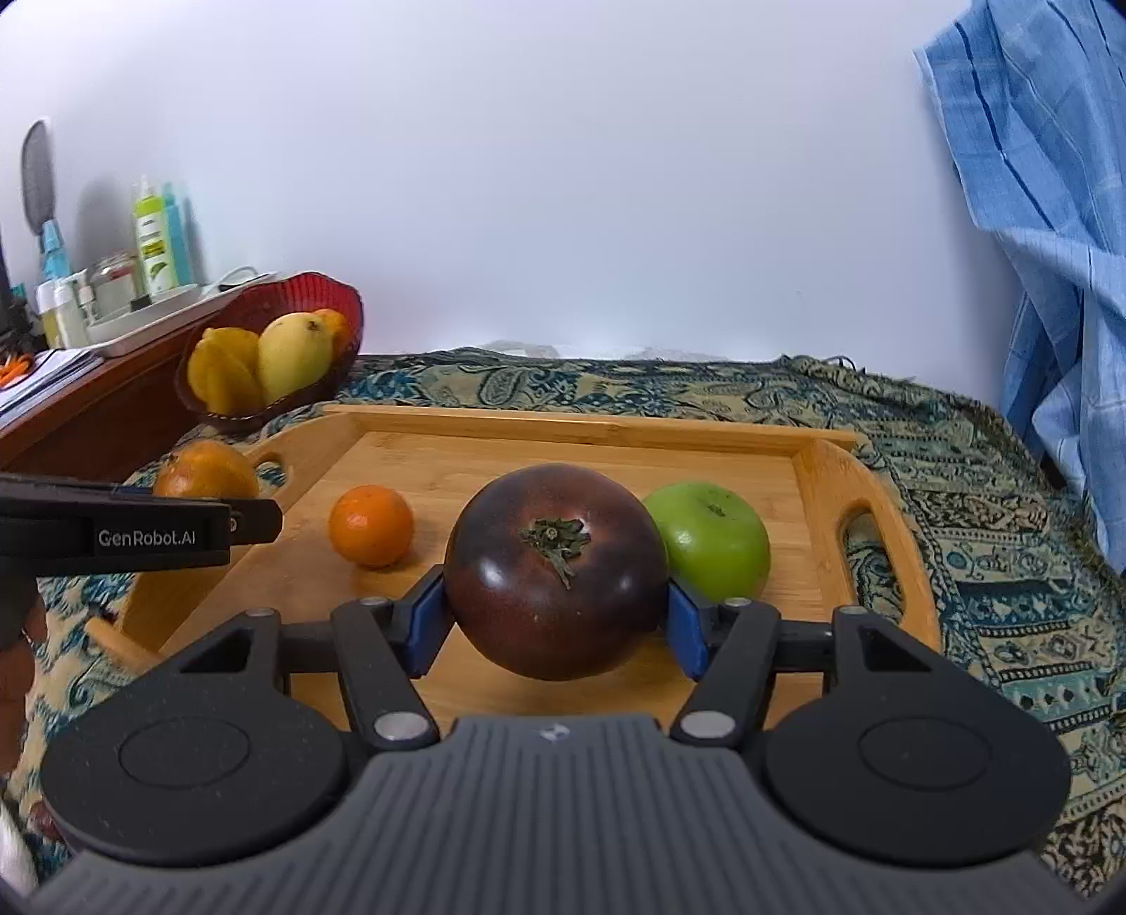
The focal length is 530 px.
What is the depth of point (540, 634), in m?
0.112
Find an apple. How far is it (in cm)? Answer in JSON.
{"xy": [713, 535], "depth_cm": 17.6}
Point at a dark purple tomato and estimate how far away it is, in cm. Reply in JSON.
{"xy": [557, 573], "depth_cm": 11.5}
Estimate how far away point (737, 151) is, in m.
0.476
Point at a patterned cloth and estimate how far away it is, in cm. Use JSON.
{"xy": [987, 573], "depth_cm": 20.8}
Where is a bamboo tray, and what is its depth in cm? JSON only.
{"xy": [803, 481], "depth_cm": 27.9}
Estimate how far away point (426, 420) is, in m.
0.359
